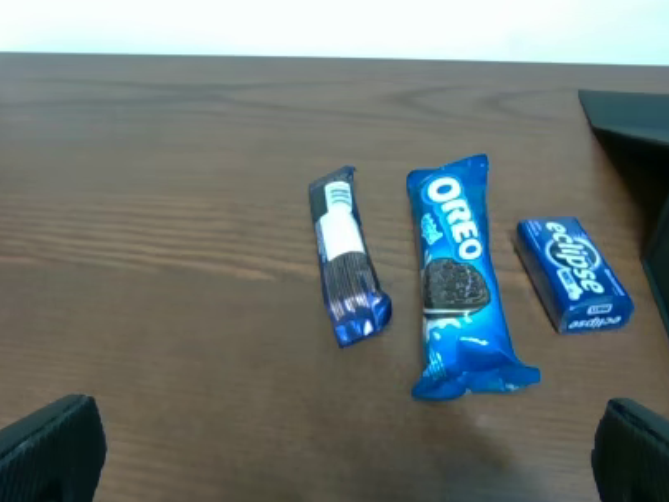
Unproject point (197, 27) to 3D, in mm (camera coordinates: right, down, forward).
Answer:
(-157, -257, 610)

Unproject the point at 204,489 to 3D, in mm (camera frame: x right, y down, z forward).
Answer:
(-58, 106, 241)

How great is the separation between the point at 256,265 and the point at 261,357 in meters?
0.074

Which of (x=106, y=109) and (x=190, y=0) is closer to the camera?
(x=106, y=109)

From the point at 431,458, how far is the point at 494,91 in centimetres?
38.9

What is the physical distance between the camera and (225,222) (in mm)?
382

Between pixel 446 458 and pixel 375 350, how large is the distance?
2.68 inches

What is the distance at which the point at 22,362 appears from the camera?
297 millimetres

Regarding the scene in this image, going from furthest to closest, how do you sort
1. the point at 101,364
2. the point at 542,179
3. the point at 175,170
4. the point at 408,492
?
1. the point at 175,170
2. the point at 542,179
3. the point at 101,364
4. the point at 408,492

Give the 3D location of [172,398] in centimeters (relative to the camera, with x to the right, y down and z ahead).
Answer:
(-8.2, 7.5, 27.7)

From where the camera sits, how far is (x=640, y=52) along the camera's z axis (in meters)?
0.560

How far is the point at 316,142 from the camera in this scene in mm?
460

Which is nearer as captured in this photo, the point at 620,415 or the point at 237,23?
the point at 620,415

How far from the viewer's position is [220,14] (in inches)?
23.52

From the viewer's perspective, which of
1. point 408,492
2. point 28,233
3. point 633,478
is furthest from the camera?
point 28,233

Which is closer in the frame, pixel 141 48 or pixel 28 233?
pixel 28 233

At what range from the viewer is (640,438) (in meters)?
0.081

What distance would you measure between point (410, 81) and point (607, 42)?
21.9 centimetres

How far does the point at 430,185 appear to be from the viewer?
0.343 metres

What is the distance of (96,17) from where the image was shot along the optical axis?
0.620 meters

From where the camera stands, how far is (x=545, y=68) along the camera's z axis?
1.826 ft

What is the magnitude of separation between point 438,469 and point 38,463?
199 mm

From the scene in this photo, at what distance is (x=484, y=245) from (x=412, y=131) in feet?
0.663
